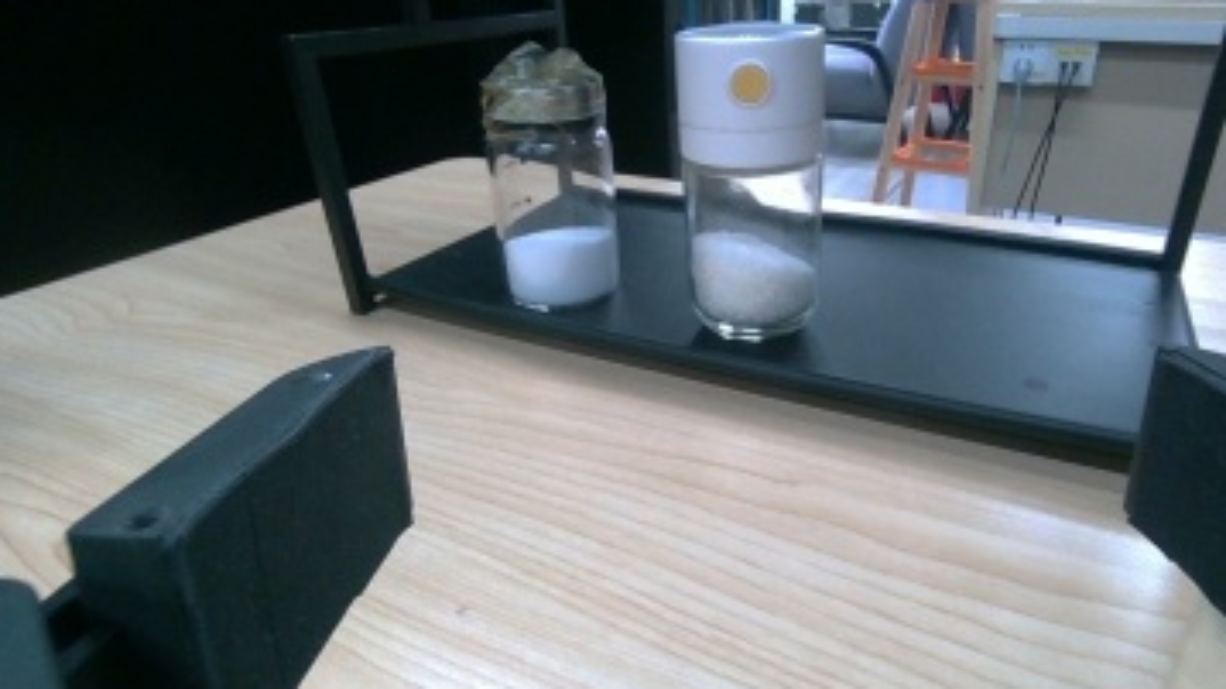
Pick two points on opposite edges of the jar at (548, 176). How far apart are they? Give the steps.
True span ≈ 5.7 cm
Edge pixels: (489, 182), (612, 171)
Apparent span = √((612 - 489)² + (182 - 171)²) = 123 px
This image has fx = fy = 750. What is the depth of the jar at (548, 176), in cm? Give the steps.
Depth = focal length × true span / apparent span = 750 × 5.7 / 123 = 34.8 cm
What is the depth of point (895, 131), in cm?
219.0
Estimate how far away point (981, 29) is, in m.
1.93
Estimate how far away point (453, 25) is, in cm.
41.6
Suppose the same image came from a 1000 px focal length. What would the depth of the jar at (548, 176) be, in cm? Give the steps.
Depth = focal length × true span / apparent span = 1000 × 5.7 / 123 = 46.3 cm
